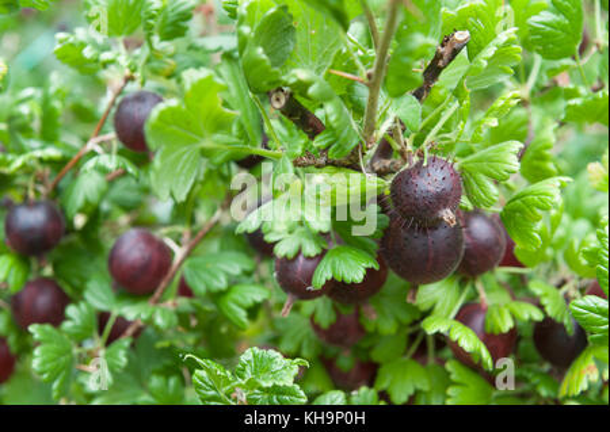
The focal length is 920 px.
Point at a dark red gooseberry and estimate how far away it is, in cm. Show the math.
Location: (422, 251)
Opposite edges: (381, 248), (462, 253)
Span in the image = sqrt((462 - 381)^2 + (253 - 248)^2) = 81 px
True span ≈ 1.9 cm
Distance = focal length * true span / span in the image = 920 * 1.9 / 81 = 21.6 cm
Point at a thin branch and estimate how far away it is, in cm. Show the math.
Location: (429, 83)
Opposite edges: (378, 172), (465, 30)
Span in the image = sqrt((465 - 378)^2 + (172 - 30)^2) = 167 px
True span ≈ 3.5 cm
Distance = focal length * true span / span in the image = 920 * 3.5 / 167 = 19.3 cm
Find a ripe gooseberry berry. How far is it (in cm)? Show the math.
Location: (138, 262)
Opposite edges: (136, 294), (143, 229)
Span in the image = sqrt((143 - 136)^2 + (294 - 229)^2) = 65 px
True span ≈ 1.9 cm
Distance = focal length * true span / span in the image = 920 * 1.9 / 65 = 26.9 cm
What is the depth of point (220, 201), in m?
0.276
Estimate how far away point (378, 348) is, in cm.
25.7
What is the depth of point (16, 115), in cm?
26.7
